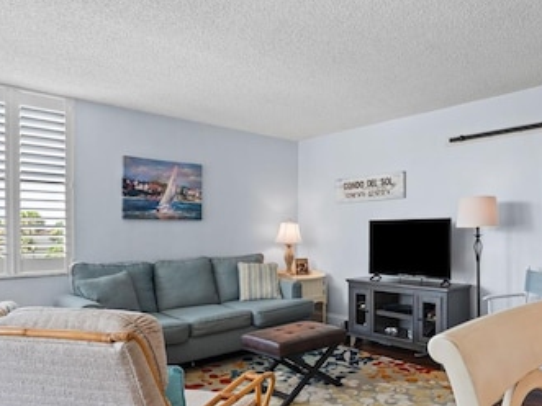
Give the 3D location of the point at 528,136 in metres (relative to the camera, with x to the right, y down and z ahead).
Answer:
(2.24, -0.58, 3.66)

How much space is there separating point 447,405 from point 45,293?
349 cm

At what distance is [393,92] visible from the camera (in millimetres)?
3959

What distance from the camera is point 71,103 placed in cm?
458

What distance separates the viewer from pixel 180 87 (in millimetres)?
4098

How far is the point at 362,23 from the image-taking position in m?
2.70

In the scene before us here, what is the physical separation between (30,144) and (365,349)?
354cm

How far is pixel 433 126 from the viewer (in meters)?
4.52

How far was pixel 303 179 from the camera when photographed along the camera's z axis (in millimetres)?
6050

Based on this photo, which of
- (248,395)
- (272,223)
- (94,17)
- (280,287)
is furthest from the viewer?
(272,223)

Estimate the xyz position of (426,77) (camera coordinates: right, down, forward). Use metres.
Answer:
(1.26, -1.00, 3.55)

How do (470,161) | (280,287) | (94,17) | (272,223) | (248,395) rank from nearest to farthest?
1. (248,395)
2. (94,17)
3. (470,161)
4. (280,287)
5. (272,223)

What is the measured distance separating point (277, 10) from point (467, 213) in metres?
2.24

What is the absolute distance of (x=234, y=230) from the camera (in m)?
5.48

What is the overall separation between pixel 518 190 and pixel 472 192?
1.49ft

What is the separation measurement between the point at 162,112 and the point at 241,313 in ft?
7.19

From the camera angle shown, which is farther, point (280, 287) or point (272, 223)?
point (272, 223)

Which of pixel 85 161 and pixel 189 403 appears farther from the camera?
pixel 85 161

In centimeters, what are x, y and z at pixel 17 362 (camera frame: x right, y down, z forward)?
(-73, 48, 148)

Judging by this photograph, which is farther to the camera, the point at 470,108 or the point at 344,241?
the point at 344,241

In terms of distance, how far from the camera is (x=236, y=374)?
3.85m

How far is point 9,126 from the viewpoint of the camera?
430cm

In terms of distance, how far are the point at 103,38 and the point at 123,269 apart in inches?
84.5
